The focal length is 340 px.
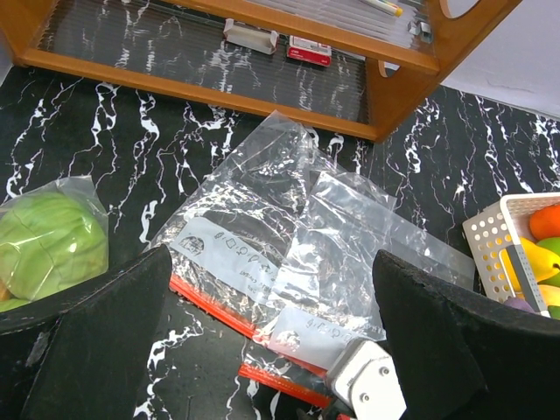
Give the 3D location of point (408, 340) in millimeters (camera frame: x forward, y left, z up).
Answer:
(109, -43, -41)

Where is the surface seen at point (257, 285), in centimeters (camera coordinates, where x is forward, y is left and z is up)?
(39.6, 1.8, -8.5)

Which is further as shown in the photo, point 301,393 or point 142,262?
point 301,393

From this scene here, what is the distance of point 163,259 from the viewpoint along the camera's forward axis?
0.468 feet

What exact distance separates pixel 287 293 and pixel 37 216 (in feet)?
0.853

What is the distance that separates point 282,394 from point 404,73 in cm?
42.0

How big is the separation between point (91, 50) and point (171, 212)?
0.255 m

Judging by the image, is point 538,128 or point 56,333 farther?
point 538,128

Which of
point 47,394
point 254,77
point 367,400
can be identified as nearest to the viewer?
point 47,394

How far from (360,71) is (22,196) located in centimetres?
50.9

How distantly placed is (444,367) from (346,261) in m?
0.356

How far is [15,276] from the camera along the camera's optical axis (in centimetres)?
27.2

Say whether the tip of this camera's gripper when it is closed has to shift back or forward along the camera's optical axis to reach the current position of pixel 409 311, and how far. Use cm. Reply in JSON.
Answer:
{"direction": "back", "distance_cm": 4.2}

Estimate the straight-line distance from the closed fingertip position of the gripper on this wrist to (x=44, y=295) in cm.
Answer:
23.7

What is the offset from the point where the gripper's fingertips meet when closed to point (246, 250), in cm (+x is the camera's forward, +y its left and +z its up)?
(25.9, 3.1, -2.7)

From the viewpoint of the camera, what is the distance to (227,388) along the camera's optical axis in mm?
352

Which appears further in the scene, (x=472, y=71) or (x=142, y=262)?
(x=472, y=71)

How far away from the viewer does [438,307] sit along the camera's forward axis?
0.291ft

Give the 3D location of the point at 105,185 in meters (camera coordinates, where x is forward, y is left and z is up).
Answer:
(0.396, 0.195, 0.031)

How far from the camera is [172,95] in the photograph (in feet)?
1.448

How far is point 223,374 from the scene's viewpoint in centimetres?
35.5

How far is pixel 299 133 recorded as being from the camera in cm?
48.9

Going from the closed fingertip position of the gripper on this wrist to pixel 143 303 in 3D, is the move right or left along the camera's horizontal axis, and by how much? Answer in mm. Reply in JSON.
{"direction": "left", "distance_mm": 44}

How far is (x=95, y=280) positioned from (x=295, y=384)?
0.319 metres

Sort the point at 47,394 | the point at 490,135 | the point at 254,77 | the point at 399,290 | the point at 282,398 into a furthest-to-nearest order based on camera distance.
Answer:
the point at 490,135 → the point at 254,77 → the point at 282,398 → the point at 399,290 → the point at 47,394

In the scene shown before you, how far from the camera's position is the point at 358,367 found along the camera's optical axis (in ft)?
0.737

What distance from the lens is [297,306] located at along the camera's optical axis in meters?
0.399
